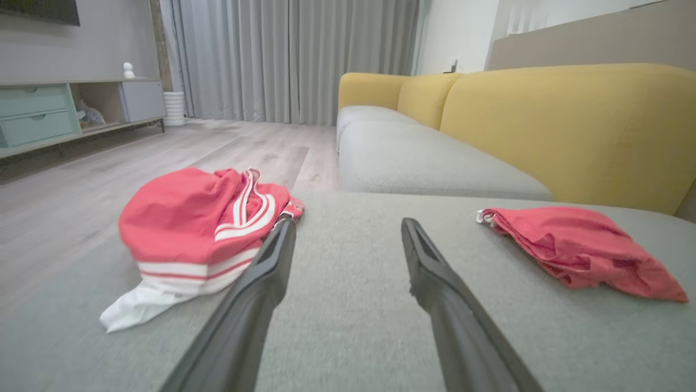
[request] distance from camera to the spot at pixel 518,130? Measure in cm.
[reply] It's 95.3 cm away.
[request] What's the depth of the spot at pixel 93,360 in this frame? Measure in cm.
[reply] Close to 18.7 cm.
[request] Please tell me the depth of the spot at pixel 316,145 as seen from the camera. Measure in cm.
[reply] Somewhere near 257.6 cm.
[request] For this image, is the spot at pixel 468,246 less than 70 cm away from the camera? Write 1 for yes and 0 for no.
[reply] 1
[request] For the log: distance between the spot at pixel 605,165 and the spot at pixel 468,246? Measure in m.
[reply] Straight line: 0.612 m.
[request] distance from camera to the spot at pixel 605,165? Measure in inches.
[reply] 25.5 in or so.
